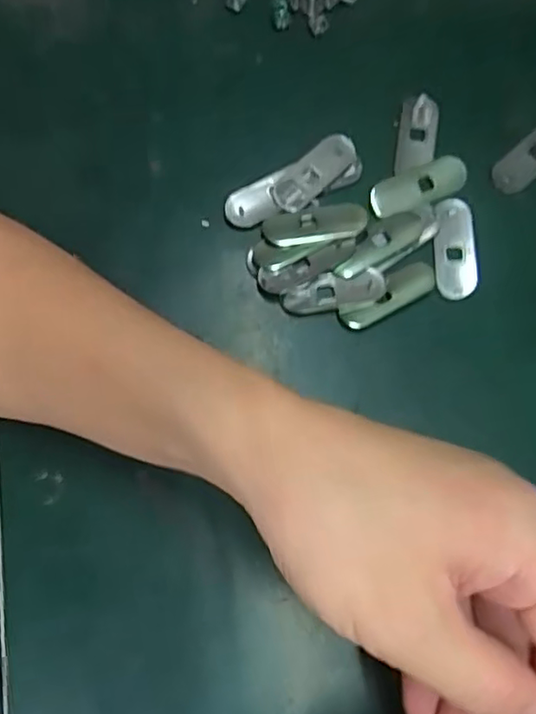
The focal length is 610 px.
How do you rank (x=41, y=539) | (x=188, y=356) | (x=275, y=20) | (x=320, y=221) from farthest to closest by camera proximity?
(x=275, y=20)
(x=320, y=221)
(x=41, y=539)
(x=188, y=356)

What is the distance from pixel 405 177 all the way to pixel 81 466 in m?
0.21

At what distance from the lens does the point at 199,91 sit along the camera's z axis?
0.33m

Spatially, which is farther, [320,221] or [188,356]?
[320,221]

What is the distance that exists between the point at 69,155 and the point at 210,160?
7.5cm

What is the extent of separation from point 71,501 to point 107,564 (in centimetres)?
3.3

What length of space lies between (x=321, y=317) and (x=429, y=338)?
2.10 inches

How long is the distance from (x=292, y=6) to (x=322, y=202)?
11.6cm

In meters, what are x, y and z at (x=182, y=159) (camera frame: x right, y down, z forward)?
(-0.045, -0.100, 0.319)

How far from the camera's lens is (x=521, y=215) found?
325mm

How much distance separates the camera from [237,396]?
0.19 m

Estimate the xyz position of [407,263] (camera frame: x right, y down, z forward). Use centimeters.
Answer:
(6.7, -4.5, 31.2)

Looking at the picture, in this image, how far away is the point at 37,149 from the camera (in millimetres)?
321

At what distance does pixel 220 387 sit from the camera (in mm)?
191

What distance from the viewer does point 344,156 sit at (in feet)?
1.06

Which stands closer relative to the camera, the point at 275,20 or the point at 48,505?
the point at 48,505

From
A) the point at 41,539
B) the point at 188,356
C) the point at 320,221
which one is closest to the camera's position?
the point at 188,356

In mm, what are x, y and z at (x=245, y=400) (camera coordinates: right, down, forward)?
(-7, 14, 188)

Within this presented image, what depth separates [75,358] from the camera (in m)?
0.20

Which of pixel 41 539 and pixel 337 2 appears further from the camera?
pixel 337 2

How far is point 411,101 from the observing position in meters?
0.33

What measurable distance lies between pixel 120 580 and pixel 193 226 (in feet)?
0.57

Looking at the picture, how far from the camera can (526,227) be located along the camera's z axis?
324 mm
